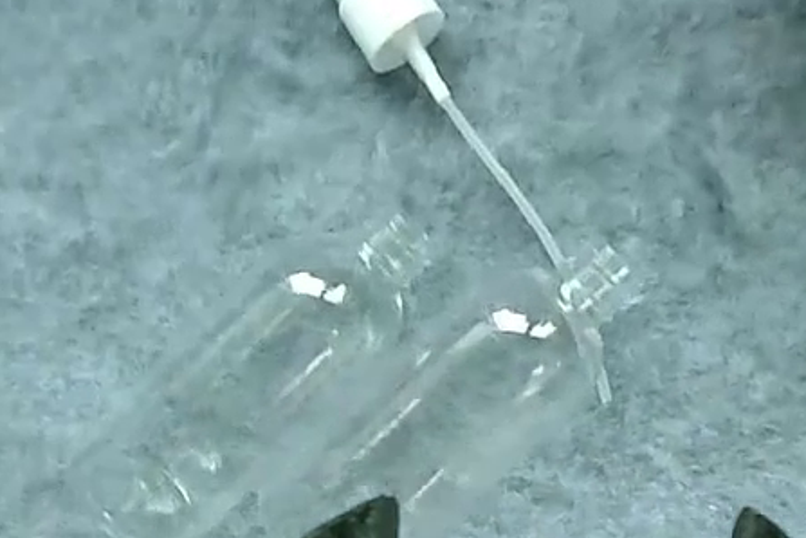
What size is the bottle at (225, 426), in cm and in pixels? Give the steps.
Real size ≈ 13.2 cm
Opposite edges: (108, 529), (424, 252)
Size in the image = √((424 − 108)² + (529 − 252)²) = 420 px
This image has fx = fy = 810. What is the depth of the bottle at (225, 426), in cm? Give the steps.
Distance from the camera = focal length × real size ÷ size in the image = 810 × 13.2 ÷ 420 = 25.5 cm
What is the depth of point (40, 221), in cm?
24.6
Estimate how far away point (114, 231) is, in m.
0.242
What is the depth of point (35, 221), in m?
0.247
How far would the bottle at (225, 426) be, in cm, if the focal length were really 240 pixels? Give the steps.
Distance from the camera = focal length × real size ÷ size in the image = 240 × 13.2 ÷ 420 = 7.5 cm
